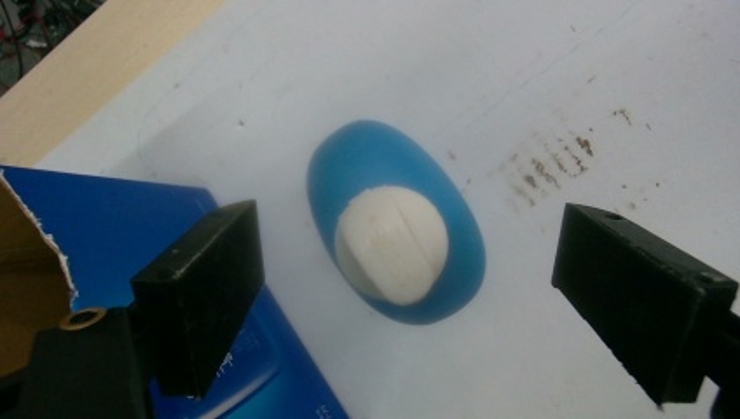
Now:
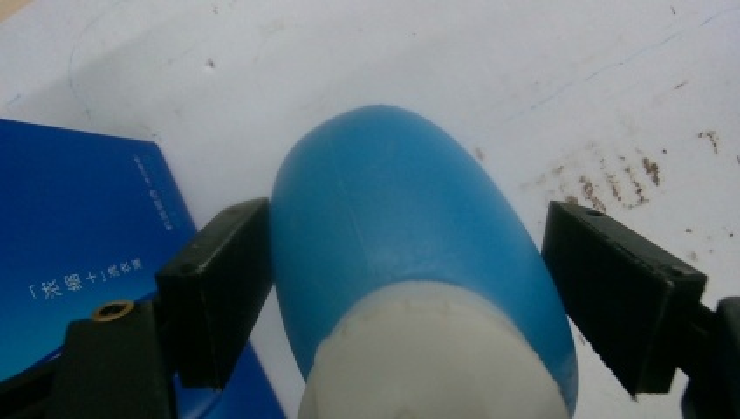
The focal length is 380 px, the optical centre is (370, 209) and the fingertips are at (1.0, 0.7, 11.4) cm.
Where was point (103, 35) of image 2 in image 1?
[161, 117]
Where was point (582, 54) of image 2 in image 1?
[513, 70]
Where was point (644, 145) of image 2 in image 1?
[575, 128]
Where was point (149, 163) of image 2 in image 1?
[204, 203]
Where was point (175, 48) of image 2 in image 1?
[213, 116]
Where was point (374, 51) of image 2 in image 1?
[360, 94]
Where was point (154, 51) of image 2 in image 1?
[198, 122]
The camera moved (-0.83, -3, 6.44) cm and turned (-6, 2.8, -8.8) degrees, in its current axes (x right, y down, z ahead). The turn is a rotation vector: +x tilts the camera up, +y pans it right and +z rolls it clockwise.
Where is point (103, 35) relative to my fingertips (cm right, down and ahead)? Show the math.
In image 1: (161, 117)
Lens distortion: small
Without the rotation = (161, 117) rotated by (6, -2.8, 8.8) degrees = (149, 35)
Parallax in x = 149 - 103 = 46 px
Pixels from centre = 149 - 370 = -221 px
Depth = (focal length * move right - pixels from centre * move ahead) / parallax = (380 * (-0.83) - (-221) * 6.44) / 46 = (-315.4 - (-1423.24)) / 46 = 1107.84 / 46 = 24.1 cm
Right of the camera ~ -17.1 cm
Down from the camera ~ -11.2 cm
Offset = (right, down, depth) - fingertips = (-17.1, -11.2, 24.1) - (1.0, 0.7, 11.4) = (-18.1, -11.9, 12.7) cm
Would closing now pinch that exact spot? no
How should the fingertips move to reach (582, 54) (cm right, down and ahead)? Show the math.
In image 1: (513, 70)
Lens distortion: small
Without the rotation = (513, 70) rotated by (6, -2.8, 8.8) degrees = (521, 49)
Parallax in x = 521 - 582 = -61 px
Pixels from centre = 521 - 370 = 151 px
Depth = (focal length * move right - pixels from centre * move ahead) / parallax = (380 * (-0.83) - 151 * 6.44) / (-61) = (-315.4 - 972.44) / (-61) = -1287.84 / (-61) = 21.1 cm
Right of the camera ~ 11.9 cm
Down from the camera ~ -8.7 cm
Offset = (right, down, depth) - fingertips = (11.9, -8.7, 21.1) - (1.0, 0.7, 11.4) = (10.9, -9.4, 9.7) cm
Would closing now pinch that exact spot? no
